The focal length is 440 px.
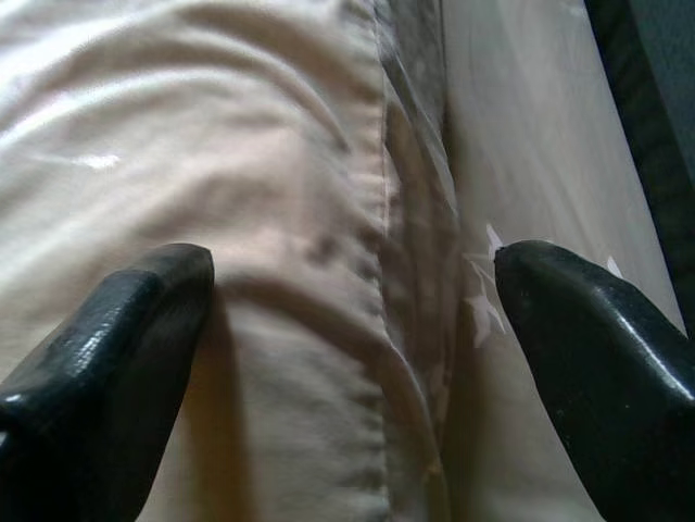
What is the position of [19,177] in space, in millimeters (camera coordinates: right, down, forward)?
(-95, -23, 126)

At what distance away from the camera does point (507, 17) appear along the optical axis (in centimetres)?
37.6

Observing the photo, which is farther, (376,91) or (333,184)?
(376,91)

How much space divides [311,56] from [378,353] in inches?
4.10

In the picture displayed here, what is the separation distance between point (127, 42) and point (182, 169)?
65 mm

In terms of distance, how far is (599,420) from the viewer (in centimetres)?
6.8

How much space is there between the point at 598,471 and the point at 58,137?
16.0 cm

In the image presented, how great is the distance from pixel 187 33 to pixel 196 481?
141 mm

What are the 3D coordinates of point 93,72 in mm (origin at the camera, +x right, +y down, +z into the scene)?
(-84, -62, 146)

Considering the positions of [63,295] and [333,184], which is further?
[333,184]

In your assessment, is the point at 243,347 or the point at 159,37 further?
the point at 159,37

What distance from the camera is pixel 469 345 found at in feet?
0.772

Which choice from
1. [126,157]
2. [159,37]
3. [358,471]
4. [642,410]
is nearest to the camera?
[642,410]

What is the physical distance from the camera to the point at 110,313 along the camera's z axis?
2.54 inches

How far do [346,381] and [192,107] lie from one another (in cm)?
9.5

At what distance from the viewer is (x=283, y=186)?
0.122 meters

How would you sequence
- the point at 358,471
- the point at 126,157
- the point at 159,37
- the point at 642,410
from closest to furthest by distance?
the point at 642,410, the point at 358,471, the point at 126,157, the point at 159,37

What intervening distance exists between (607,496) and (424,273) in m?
0.100

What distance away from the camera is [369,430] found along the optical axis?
0.105 meters

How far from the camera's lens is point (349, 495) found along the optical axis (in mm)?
95

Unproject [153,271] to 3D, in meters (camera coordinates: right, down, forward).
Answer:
(-0.033, 0.002, 0.076)

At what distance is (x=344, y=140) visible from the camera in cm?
14.0

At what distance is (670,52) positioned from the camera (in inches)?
10.54
